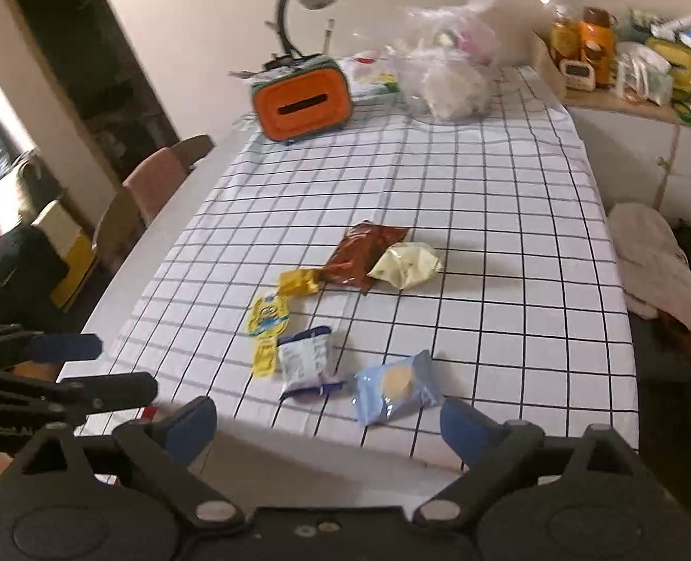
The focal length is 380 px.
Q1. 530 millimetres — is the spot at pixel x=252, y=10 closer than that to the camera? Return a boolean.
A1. false

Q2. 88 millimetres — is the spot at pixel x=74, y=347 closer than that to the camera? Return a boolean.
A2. false

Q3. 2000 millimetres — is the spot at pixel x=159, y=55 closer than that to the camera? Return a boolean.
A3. true

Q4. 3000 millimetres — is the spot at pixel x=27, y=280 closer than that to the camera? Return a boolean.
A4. true

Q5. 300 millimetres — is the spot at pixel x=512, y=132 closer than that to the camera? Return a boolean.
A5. false

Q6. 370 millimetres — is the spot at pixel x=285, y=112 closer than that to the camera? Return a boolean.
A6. false

